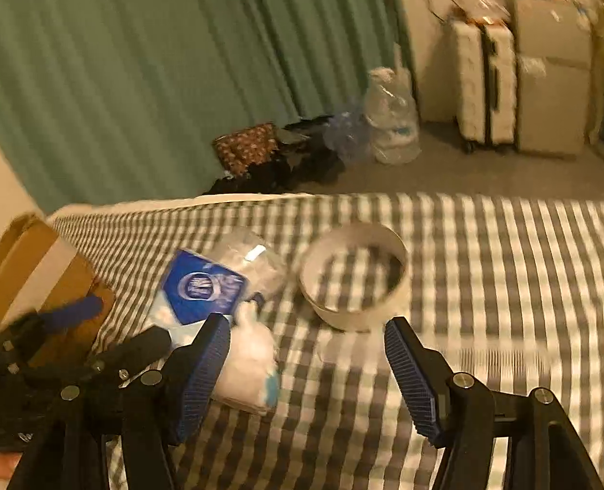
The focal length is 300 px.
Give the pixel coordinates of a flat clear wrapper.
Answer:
[347, 348]

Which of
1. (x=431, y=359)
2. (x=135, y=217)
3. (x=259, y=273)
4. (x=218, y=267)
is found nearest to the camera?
(x=431, y=359)

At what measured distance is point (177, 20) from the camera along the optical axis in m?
1.037

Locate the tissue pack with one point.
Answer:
[202,290]

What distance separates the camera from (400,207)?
0.258 meters

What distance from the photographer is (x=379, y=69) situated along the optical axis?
1105 mm

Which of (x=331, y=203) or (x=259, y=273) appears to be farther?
(x=331, y=203)

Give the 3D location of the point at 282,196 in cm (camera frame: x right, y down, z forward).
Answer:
(-2.2, -5.5, 33.8)

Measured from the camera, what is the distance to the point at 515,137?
43.23 inches

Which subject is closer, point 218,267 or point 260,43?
point 218,267

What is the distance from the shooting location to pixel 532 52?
75.0 centimetres

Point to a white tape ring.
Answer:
(357,276)

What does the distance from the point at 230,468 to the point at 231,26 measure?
6.138ft

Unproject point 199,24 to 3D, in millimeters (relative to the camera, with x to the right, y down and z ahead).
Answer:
(-536, -1124, 1155)

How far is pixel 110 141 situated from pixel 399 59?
1502 millimetres

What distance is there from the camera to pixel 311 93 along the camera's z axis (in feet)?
5.830

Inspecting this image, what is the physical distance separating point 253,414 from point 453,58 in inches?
58.53

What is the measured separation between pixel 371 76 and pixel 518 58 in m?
0.677

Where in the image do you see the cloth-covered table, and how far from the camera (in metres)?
[526, 266], 0.181 metres

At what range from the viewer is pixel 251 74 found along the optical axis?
62.37 inches

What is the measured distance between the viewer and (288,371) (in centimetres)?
19.6
